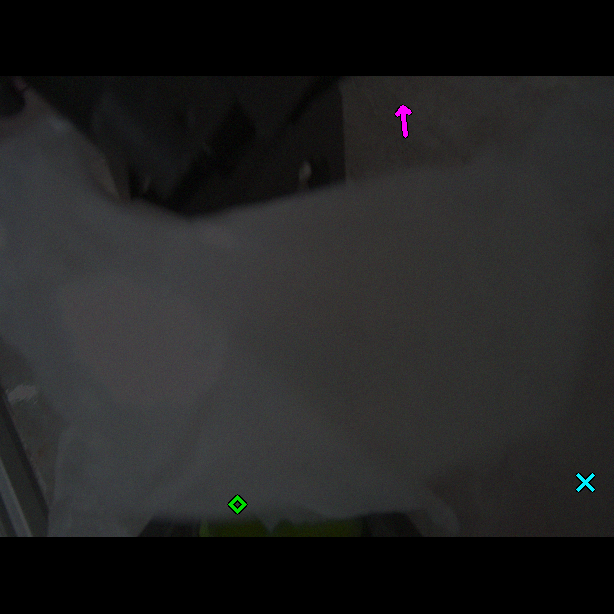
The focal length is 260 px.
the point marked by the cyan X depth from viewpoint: 130mm
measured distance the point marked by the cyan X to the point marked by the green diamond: 163mm
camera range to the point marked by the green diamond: 59mm
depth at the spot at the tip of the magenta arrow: 170mm
